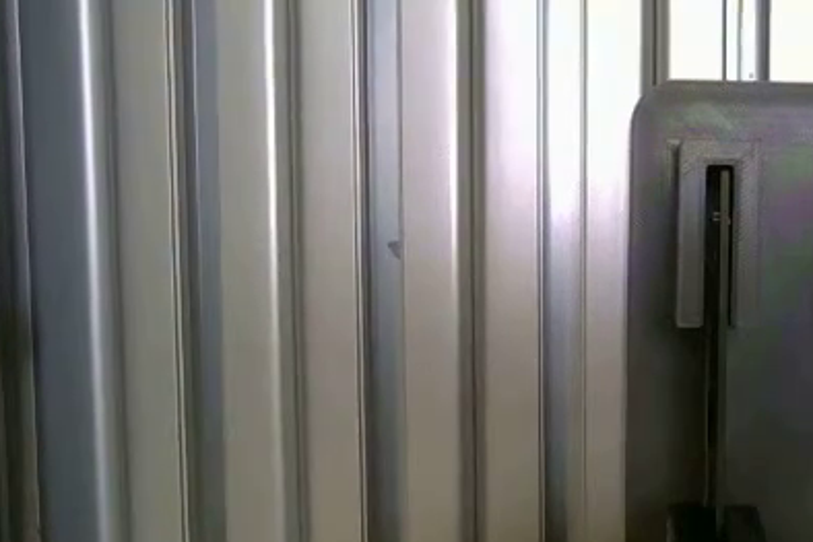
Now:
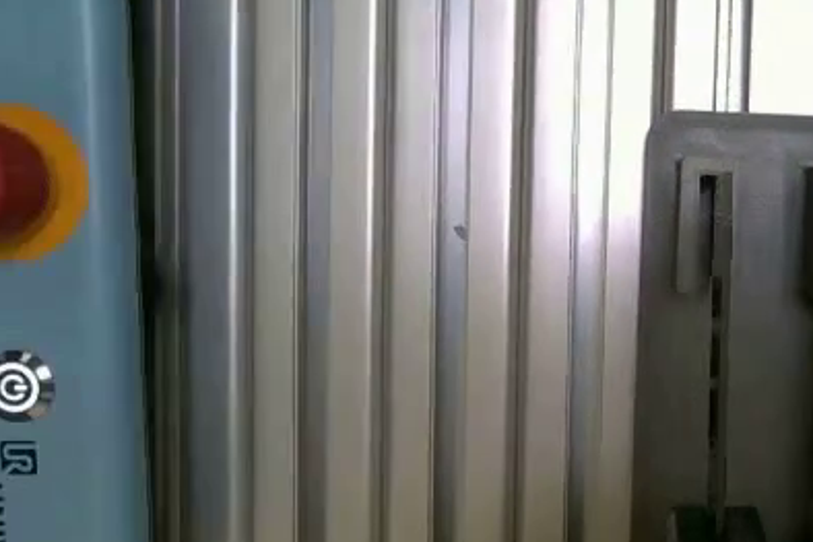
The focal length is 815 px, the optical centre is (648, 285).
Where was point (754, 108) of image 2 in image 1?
[775, 75]
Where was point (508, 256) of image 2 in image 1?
[456, 277]
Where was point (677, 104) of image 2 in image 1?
[674, 72]
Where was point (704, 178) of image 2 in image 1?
[711, 169]
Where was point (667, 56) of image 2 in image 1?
[659, 9]
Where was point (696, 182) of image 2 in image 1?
[700, 174]
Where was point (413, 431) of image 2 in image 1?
[338, 508]
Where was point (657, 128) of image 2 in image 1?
[647, 105]
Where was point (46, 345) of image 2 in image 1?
out of view
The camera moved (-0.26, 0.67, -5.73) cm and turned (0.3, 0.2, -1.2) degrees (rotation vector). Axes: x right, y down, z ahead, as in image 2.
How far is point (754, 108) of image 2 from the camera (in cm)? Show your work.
Same point in image 1: (775, 75)
Lens distortion: small
Without the rotation = (775, 75) rotated by (-0.3, -0.2, 1.2) degrees = (776, 82)
Shift in y = 82 - 108 = -26 px
Pixels from centre = 82 - 285 = -203 px
Depth = (focal length · move down - pixels from centre · move ahead) / shift = (815 · 0.67 - (-203) · (-5.73)) / (-26) = (546.05 - 1163.19) / (-26) = -617.14 / (-26) = 23.7 cm
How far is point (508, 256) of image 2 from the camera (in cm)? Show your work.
Same point in image 1: (456, 277)
Lens distortion: small
Without the rotation = (456, 277) rotated by (-0.3, -0.2, 1.2) degrees = (453, 277)
Shift in x = 453 - 508 = -55 px
Pixels from centre = 453 - 648 = -195 px
Depth = (focal length · move right - pixels from centre · move ahead) / shift = (815 · (-0.26) - (-195) · (-5.73)) / (-55) = (-211.9 - 1117.35) / (-55) = -1329.25 / (-55) = 24.2 cm
